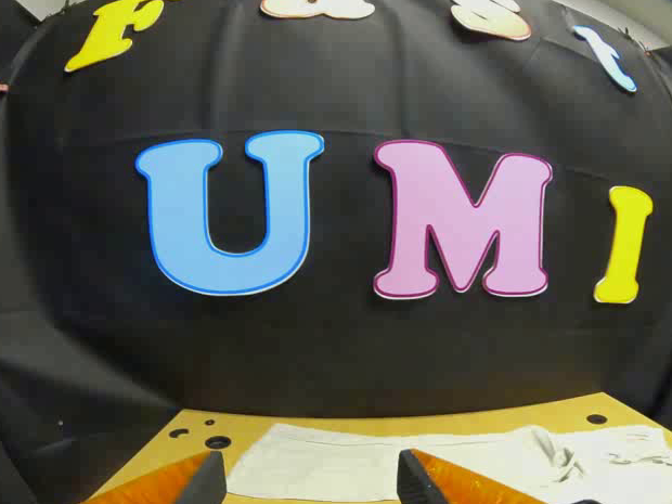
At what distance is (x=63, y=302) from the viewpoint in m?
0.565

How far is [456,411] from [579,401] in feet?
1.149

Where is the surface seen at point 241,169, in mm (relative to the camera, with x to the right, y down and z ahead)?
(-157, -162, 559)

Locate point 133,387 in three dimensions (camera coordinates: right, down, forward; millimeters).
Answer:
(-450, 329, 618)

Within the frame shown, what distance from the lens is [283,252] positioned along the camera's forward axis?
1.836 ft

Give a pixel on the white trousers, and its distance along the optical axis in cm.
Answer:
[379,467], 47.2 cm

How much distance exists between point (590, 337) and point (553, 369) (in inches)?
4.97

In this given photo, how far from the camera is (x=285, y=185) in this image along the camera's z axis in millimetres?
556

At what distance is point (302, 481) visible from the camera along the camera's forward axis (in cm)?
43.9

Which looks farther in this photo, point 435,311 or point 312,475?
point 435,311

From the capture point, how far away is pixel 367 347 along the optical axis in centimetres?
60.3

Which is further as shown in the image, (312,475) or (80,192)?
(80,192)

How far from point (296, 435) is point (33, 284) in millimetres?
687

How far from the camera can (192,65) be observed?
0.543 meters

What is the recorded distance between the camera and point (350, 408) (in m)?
0.636

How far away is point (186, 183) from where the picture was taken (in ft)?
1.814

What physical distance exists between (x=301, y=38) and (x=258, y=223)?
421mm
